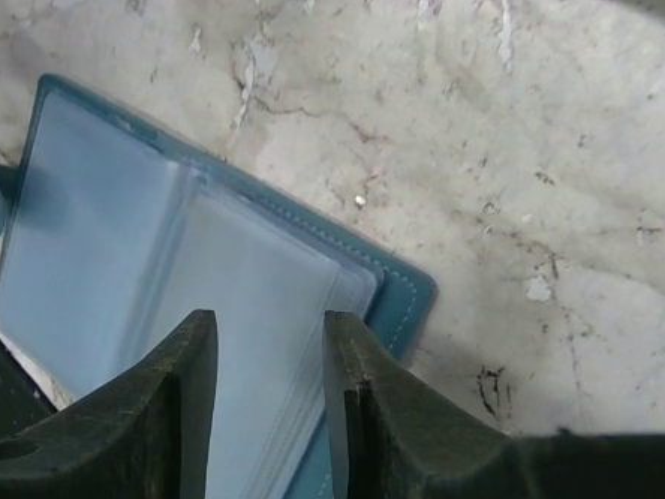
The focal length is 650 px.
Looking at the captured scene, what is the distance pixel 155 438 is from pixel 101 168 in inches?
5.84

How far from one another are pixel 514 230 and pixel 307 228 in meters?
0.056

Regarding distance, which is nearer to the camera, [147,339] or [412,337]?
[412,337]

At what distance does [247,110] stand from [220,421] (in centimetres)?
9.5

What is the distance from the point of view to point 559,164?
15.6cm

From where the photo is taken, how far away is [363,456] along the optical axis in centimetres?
8.0

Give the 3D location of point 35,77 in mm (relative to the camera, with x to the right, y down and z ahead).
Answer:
(-112, -65, 236)

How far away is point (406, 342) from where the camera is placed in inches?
6.90

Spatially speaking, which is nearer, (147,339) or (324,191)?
(324,191)

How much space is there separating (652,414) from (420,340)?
57 mm

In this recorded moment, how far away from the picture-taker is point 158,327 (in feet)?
0.678

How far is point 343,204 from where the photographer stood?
0.601 feet

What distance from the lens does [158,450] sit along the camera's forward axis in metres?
0.084

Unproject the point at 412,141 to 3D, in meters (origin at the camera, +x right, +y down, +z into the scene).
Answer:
(0.021, -0.028, 0.172)

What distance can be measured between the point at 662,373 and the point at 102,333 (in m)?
0.169

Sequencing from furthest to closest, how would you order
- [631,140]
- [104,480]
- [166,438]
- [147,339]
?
1. [147,339]
2. [631,140]
3. [166,438]
4. [104,480]

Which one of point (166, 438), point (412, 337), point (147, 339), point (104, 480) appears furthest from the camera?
point (147, 339)

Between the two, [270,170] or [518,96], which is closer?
[518,96]

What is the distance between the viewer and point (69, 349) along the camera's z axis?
0.227 m

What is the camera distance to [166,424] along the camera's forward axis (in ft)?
0.294

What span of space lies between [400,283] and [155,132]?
9.6 centimetres

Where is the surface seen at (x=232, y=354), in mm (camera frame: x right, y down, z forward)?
(-30, 31, 192)

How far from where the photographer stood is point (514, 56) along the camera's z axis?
15.9cm
